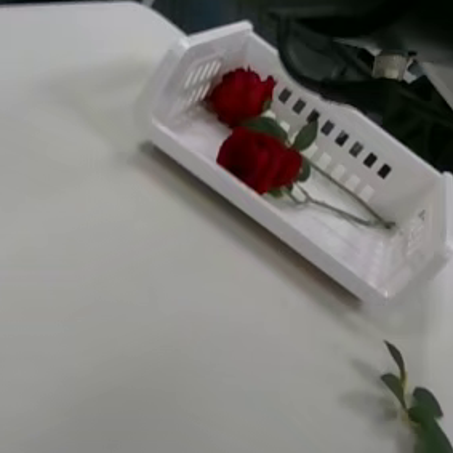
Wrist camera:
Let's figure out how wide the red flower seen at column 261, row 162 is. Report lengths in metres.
0.06 m
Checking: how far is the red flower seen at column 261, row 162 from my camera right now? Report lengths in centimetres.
68 cm
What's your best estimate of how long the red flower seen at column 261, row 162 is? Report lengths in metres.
0.09 m
